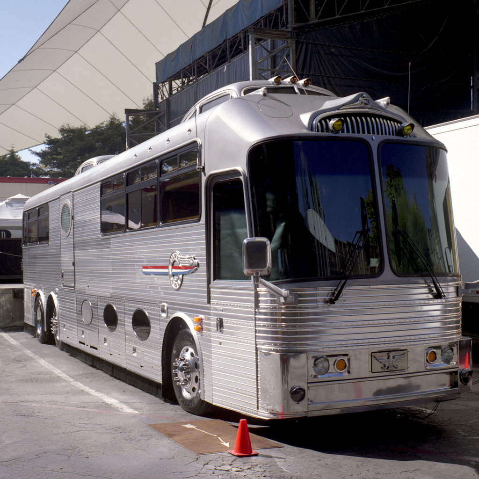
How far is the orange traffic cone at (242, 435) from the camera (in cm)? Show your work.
Endpoints: (242, 419), (242, 456)
Actual span ≈ 31.2 cm
Span in pixels = 456 - 419 = 37 px
Focal length ≈ 650 px
Depth = focal length · actual span / span in pixels = 650 · 31.2 / 37 = 548.1 cm
